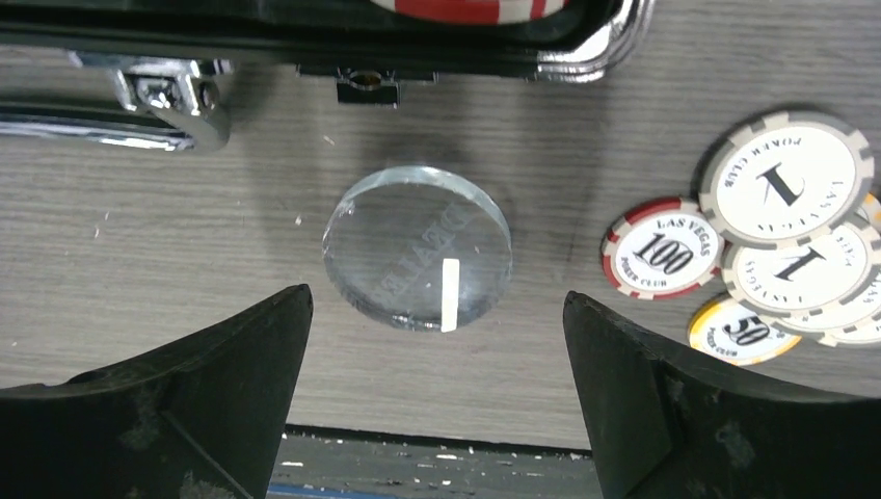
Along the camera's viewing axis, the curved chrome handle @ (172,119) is 10.4 centimeters out.
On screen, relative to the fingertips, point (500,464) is lower.
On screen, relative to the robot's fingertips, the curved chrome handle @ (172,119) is higher.
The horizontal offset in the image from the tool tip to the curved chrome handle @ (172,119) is 6.0 centimeters to the left.
